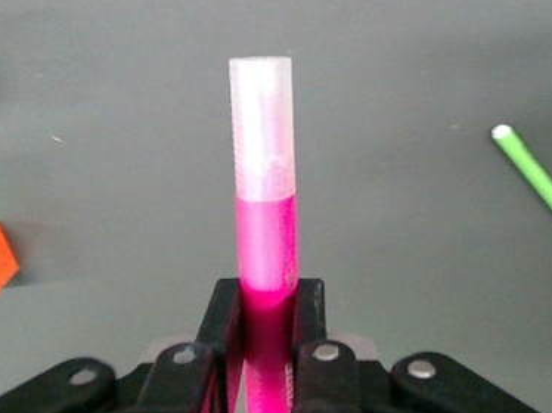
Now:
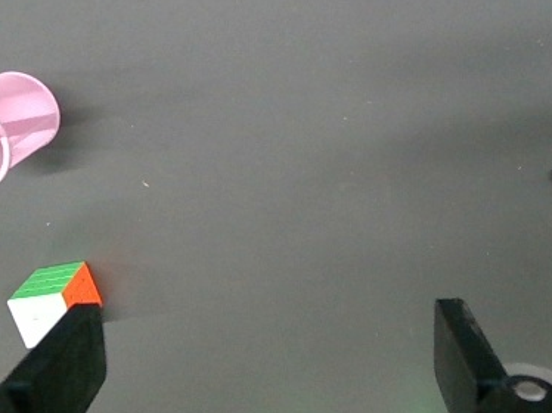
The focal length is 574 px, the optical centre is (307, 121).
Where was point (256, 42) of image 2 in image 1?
out of view
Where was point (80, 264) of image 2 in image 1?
out of view
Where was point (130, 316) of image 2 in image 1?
[47, 279]
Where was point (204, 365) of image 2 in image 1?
[127, 332]
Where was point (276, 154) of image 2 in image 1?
[193, 108]
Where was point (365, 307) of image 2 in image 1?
hidden
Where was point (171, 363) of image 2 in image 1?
[93, 330]
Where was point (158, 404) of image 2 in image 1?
hidden
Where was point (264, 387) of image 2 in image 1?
hidden
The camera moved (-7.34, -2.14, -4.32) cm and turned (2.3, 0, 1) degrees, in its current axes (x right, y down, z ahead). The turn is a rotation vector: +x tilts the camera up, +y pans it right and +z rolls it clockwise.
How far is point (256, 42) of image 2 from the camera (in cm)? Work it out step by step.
Same point in image 1: out of view, so can't triangulate
Estimated depth ≈ 53.1 cm
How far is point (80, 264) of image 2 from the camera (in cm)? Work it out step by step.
Same point in image 1: out of view, so can't triangulate
Estimated depth ≈ 61.6 cm
